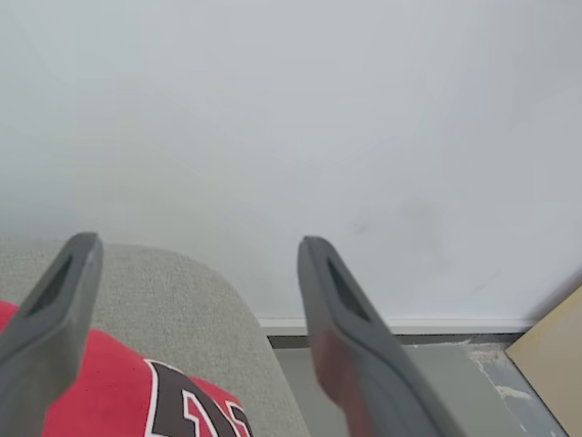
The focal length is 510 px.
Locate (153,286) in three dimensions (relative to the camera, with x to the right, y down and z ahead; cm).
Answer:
(-9.5, 4.8, 34.6)

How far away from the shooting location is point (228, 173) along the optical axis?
518 millimetres

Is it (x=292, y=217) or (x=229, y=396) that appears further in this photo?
(x=292, y=217)

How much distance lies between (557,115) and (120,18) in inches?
21.11

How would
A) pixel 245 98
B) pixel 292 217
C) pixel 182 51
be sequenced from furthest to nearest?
1. pixel 292 217
2. pixel 245 98
3. pixel 182 51

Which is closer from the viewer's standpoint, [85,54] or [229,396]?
[229,396]

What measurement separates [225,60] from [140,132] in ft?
0.328

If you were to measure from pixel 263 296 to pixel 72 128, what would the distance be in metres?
0.382

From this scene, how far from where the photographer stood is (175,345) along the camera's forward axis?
0.315m

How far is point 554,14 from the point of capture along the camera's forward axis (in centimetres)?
52.6

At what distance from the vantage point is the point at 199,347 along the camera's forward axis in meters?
0.326

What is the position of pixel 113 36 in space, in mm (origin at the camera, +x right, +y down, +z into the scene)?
(-136, -140, 362)

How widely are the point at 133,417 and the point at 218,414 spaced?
0.054m

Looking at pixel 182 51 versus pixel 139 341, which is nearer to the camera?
pixel 139 341

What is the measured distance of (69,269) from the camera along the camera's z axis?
91mm

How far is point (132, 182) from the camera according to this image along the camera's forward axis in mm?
475

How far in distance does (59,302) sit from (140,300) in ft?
0.835

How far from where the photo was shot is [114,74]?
386mm

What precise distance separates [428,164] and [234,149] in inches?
10.14

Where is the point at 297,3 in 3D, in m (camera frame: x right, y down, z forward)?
(0.006, -0.177, 0.409)

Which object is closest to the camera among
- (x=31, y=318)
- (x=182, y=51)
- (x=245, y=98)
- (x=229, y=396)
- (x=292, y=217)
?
(x=31, y=318)

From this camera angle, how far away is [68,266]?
91mm

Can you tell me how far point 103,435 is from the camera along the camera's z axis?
0.696 feet
